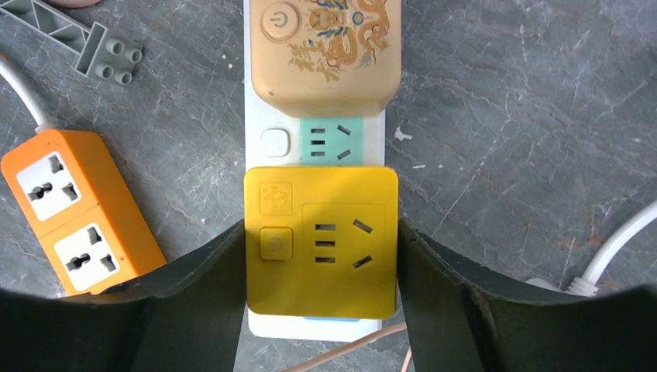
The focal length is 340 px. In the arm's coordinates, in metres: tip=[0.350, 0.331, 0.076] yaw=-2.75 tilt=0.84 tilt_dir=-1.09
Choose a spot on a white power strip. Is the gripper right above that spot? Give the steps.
White power strip: pixel (266, 142)
Where the gripper would land: (323, 224)
Offset right in the image ≈ -0.036 m
Offset up in the image ≈ 0.039 m
Image right, in the arm's axes = (cos(yaw), sin(yaw)) = (cos(-2.75), sin(-2.75)) = (-0.924, -0.382)
Image up, in the arm's axes = (-sin(yaw), cos(yaw)) = (0.382, -0.924)
Move = offset right * image right + offset up * image up = -0.036 * (-0.924, -0.382) + 0.039 * (0.382, -0.924) = (0.048, -0.022) m
New position = tip + move = (0.350, 0.331) + (0.048, -0.022) = (0.398, 0.309) m
Distance to move = sqrt(0.048^2 + (-0.022)^2) = 0.053 m
Lined up (within 0.02 m)? 0.053 >= 0.02, so no
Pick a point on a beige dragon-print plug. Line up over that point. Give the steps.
Beige dragon-print plug: pixel (325, 54)
Where the gripper would land: (323, 224)
Offset right in the image ≈ 0.002 m
Offset up in the image ≈ 0.066 m
Image right, in the arm's axes = (cos(yaw), sin(yaw)) = (cos(-2.75), sin(-2.75)) = (-0.924, -0.382)
Image up, in the arm's axes = (-sin(yaw), cos(yaw)) = (0.382, -0.924)
Move = offset right * image right + offset up * image up = 0.002 * (-0.924, -0.382) + 0.066 * (0.382, -0.924) = (0.023, -0.062) m
New position = tip + move = (0.350, 0.331) + (0.023, -0.062) = (0.373, 0.269) m
Distance to move = sqrt(0.023^2 + (-0.062)^2) = 0.066 m
Lined up to begin with (within 0.02 m)? 0.066 >= 0.02, so no
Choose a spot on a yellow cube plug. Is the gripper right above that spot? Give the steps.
Yellow cube plug: pixel (333, 194)
Where the gripper would land: (323, 224)
Offset right in the image ≈ 0.006 m
Offset up in the image ≈ 0.015 m
Image right, in the arm's axes = (cos(yaw), sin(yaw)) = (cos(-2.75), sin(-2.75)) = (-0.924, -0.382)
Image up, in the arm's axes = (-sin(yaw), cos(yaw)) = (0.382, -0.924)
Move = offset right * image right + offset up * image up = 0.006 * (-0.924, -0.382) + 0.015 * (0.382, -0.924) = (0.000, -0.016) m
New position = tip + move = (0.350, 0.331) + (0.000, -0.016) = (0.350, 0.315) m
Distance to move = sqrt(0.000^2 + (-0.016)^2) = 0.016 m
Lined up (within 0.02 m)? 0.016 < 0.02, so yes
